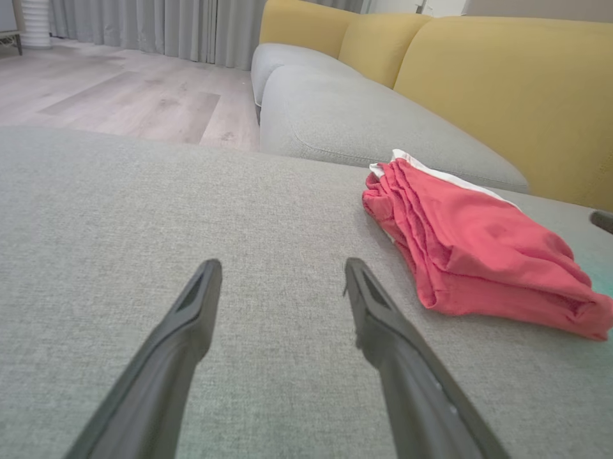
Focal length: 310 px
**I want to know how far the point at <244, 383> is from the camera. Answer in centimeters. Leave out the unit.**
13.7

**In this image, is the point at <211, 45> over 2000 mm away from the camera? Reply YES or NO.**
YES

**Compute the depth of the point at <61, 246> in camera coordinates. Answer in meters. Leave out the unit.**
0.176

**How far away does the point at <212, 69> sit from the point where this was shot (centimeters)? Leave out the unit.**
293.4

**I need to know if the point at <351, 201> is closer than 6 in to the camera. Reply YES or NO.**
NO

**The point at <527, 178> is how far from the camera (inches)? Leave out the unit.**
31.0

